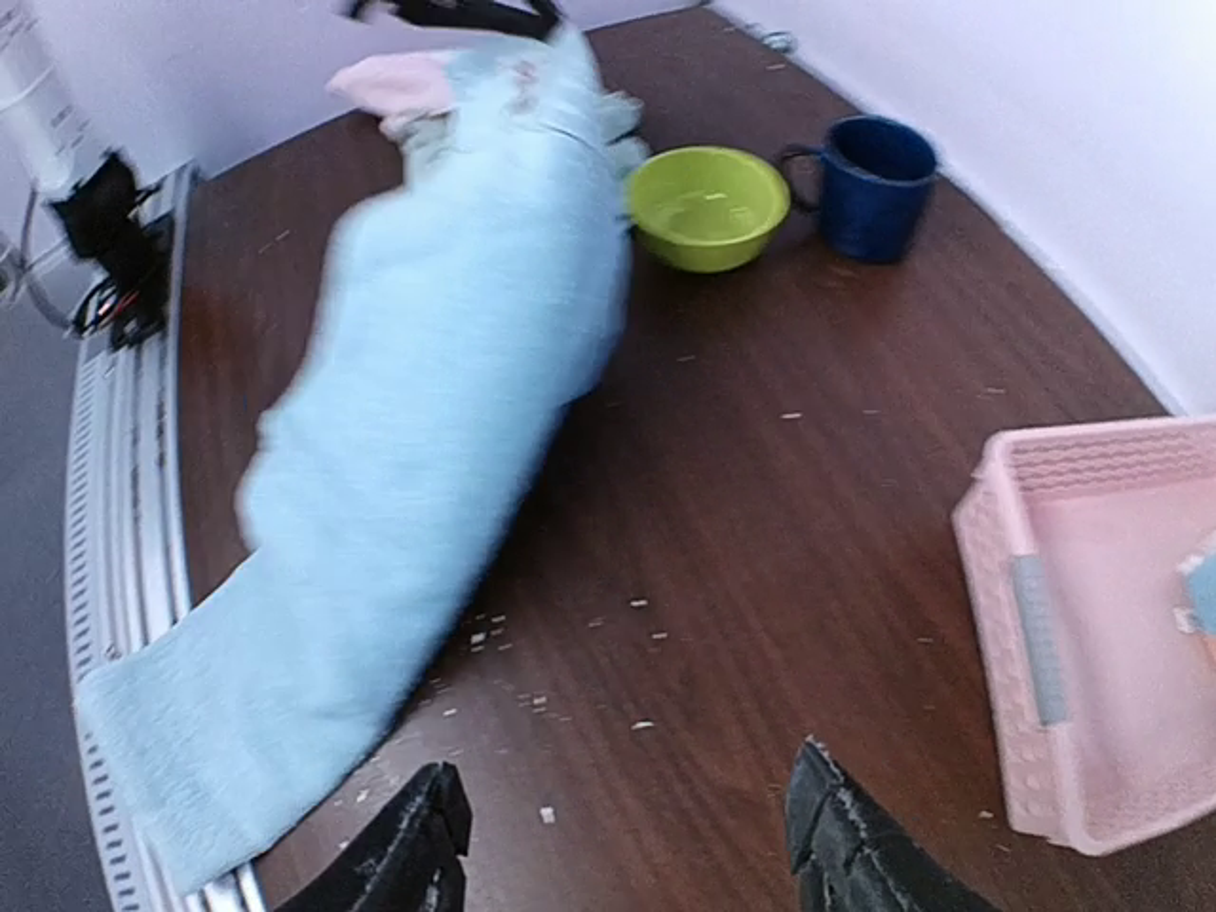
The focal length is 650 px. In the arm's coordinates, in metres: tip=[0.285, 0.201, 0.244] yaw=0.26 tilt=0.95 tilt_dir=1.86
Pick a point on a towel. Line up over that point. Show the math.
Towel: pixel (475, 289)
Going straight down, the gripper lands at: (645, 798)
Error right in the picture ≈ -0.071 m
Error up in the picture ≈ 0.215 m
Picture right, in the arm's axes = (cos(yaw), sin(yaw)) = (cos(0.26), sin(0.26)) = (0.966, 0.257)
Picture up, in the arm's axes = (-sin(yaw), cos(yaw)) = (-0.257, 0.966)
Move = error right · picture right + error up · picture up = -0.071 · (0.966, 0.257) + 0.215 · (-0.257, 0.966) = (-0.124, 0.189) m
Target = tip + move = (0.285, 0.201) + (-0.124, 0.189) = (0.161, 0.390) m
Length of the move = √((-0.124)² + 0.189²) = 0.226 m
Already lined up (within 0.02 m)? 0.226 ≥ 0.02, so no
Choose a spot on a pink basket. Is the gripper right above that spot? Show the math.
Pink basket: pixel (1078, 521)
Going straight down, the gripper lands at: (645, 798)
Error right in the picture ≈ 0.279 m
Error up in the picture ≈ 0.132 m
Picture right, in the arm's axes = (cos(yaw), sin(yaw)) = (cos(0.26), sin(0.26)) = (0.966, 0.257)
Picture up, in the arm's axes = (-sin(yaw), cos(yaw)) = (-0.257, 0.966)
Move = error right · picture right + error up · picture up = 0.279 · (0.966, 0.257) + 0.132 · (-0.257, 0.966) = (0.236, 0.199) m
Target = tip + move = (0.285, 0.201) + (0.236, 0.199) = (0.521, 0.400) m
Length of the move = √(0.236² + 0.199²) = 0.309 m
Lined up (within 0.02 m)? 0.309 ≥ 0.02, so no
